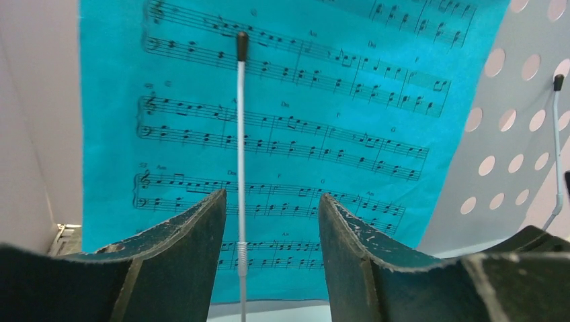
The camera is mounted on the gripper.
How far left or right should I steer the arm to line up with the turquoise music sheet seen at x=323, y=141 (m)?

0.030 metres right

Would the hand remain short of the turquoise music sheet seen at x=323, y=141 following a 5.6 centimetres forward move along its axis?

no

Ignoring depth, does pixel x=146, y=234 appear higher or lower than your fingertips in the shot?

lower

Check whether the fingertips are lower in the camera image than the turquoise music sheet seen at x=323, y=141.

yes

